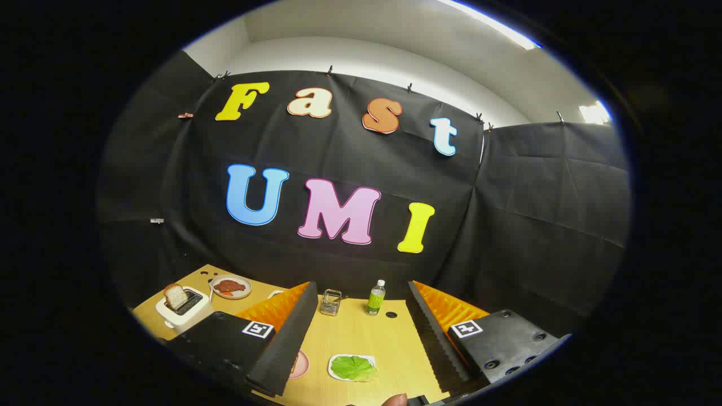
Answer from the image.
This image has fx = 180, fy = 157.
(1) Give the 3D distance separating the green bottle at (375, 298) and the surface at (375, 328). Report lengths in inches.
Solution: approx 6.1 inches
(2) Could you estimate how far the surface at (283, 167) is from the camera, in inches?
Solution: Roughly 30.6 inches.
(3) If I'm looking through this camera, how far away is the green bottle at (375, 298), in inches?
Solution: The depth is 26.4 inches.
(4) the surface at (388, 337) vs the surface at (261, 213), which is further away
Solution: The surface at (261, 213), by depth.
